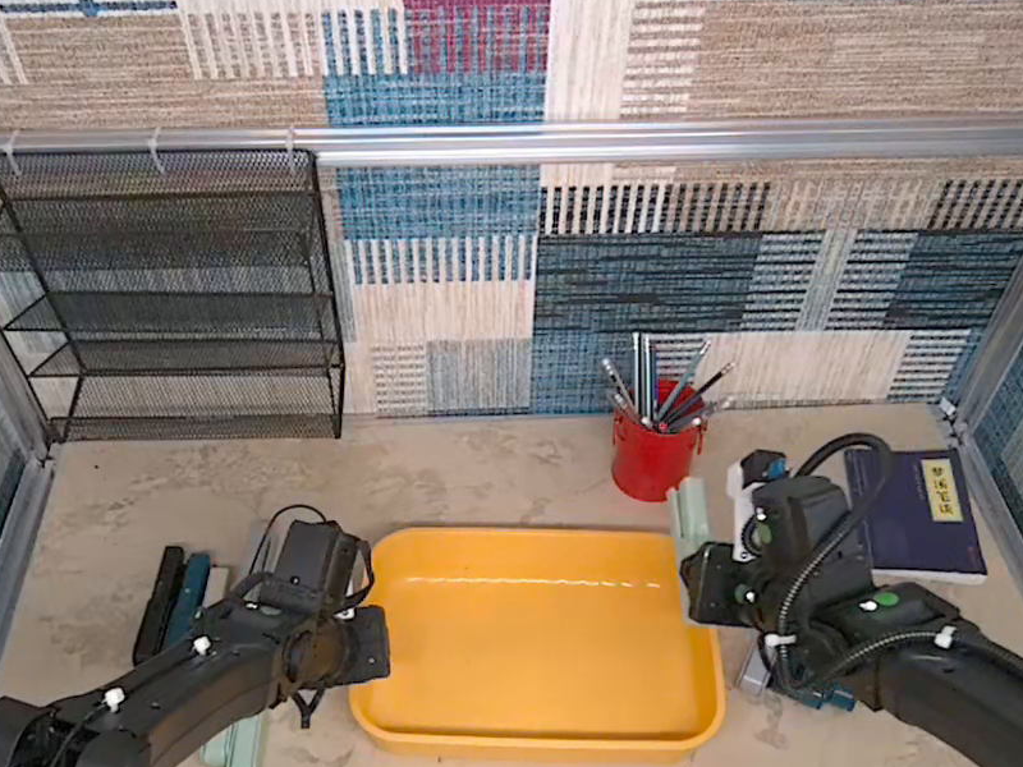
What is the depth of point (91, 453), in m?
1.206
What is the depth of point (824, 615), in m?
0.651
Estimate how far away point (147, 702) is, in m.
0.544
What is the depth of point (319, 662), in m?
0.736
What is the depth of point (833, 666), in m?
0.633
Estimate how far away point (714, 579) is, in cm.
79.5
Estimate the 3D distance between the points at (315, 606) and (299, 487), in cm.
44.3
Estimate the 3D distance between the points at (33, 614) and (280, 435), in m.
0.357
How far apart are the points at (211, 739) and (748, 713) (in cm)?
58.1
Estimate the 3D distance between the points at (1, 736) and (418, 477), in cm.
72.7
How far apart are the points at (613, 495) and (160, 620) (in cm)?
53.3
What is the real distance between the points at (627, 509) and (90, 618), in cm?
61.9
